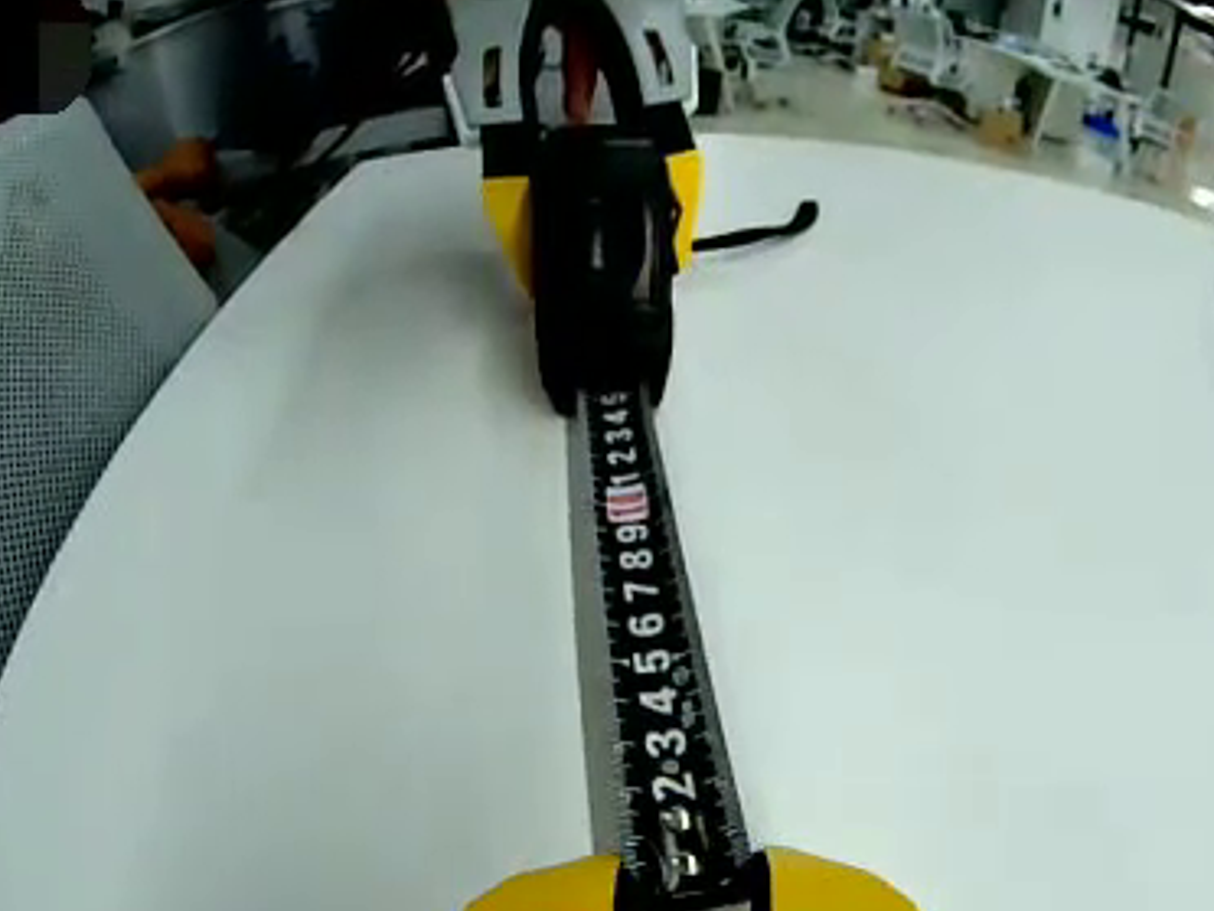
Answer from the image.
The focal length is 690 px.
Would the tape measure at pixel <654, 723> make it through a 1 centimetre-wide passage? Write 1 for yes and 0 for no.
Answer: 0
